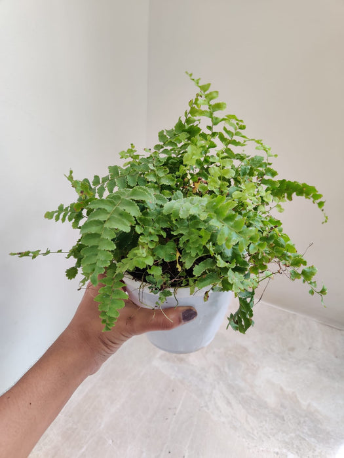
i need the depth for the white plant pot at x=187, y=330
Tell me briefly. It's 18.4 inches away.
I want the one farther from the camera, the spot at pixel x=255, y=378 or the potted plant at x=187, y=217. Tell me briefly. It's the spot at pixel x=255, y=378.
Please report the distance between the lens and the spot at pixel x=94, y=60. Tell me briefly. Depth: 23.2 inches.
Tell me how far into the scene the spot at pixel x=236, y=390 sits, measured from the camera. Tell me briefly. Estimated at 23.2 inches.
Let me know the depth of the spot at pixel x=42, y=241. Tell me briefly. Maybe 22.8 inches.
